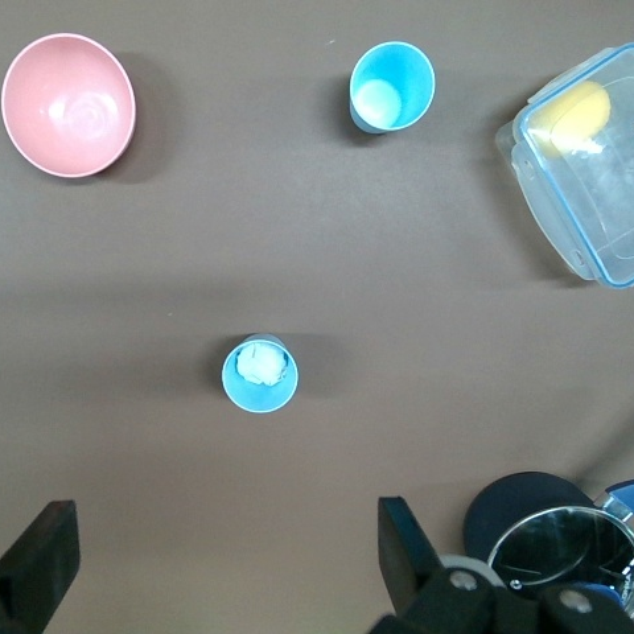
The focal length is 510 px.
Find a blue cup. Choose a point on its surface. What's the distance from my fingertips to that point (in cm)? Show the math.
Where the fingertips would meet: pixel (229, 505), depth ≈ 16.4 cm
Blue cup: pixel (394, 79), depth ≈ 51.3 cm
Forward = object depth − fingertip depth = 51.3 − 16.4 = 34.9 cm
Right of the fingertips ≈ 14.3 cm
Down from the fingertips ≈ -30.1 cm
Distance = √(forward² + right² + down²) = √(34.9² + 14.3² + (-30.1)²) = 48.3 cm
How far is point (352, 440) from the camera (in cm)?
60.6
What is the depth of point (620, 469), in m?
0.600
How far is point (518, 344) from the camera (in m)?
0.576
